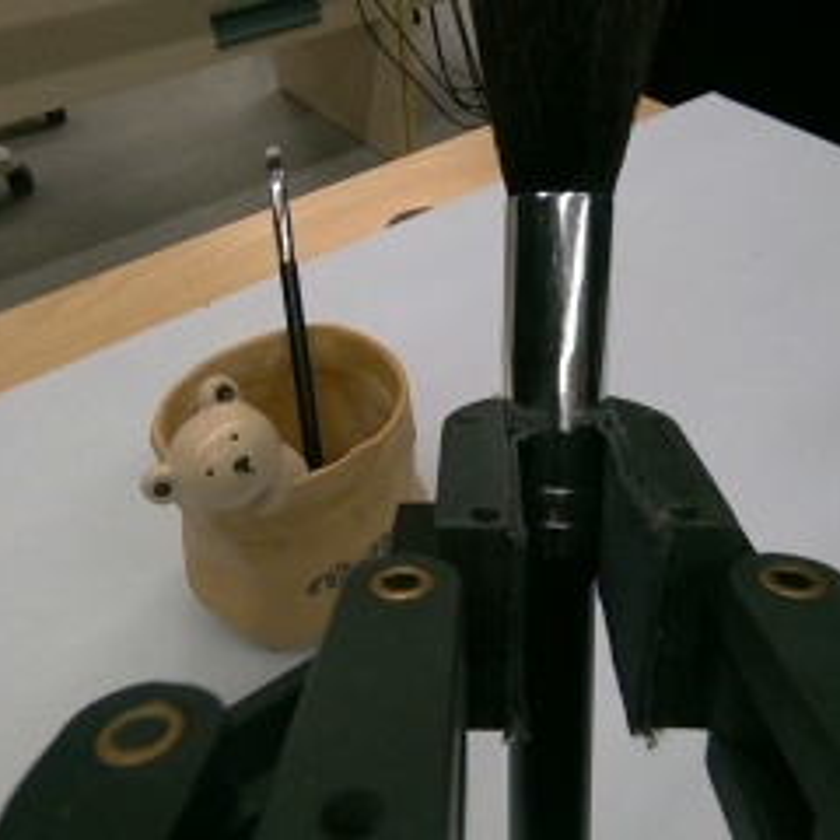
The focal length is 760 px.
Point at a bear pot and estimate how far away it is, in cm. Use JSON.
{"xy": [292, 509], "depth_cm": 21.0}
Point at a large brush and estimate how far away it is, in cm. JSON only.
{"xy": [558, 295], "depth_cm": 8.2}
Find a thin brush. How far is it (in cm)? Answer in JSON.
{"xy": [299, 316], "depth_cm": 24.9}
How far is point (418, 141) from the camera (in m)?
1.72
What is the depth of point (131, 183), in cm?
170.1
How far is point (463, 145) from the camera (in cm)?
54.3
